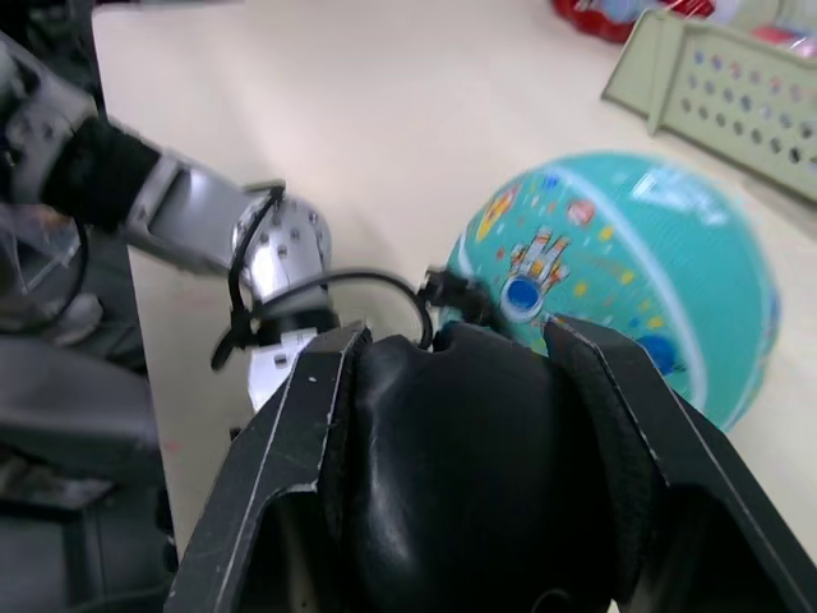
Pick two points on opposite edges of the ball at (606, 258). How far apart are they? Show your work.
Physical size ≈ 15.3 cm
Opposite edges: (483, 207), (776, 329)
Size in pixels = √((776 - 483)² + (329 - 207)²) = 317 px
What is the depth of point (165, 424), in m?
0.313
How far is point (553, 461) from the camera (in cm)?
6.9
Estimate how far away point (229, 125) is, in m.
0.511
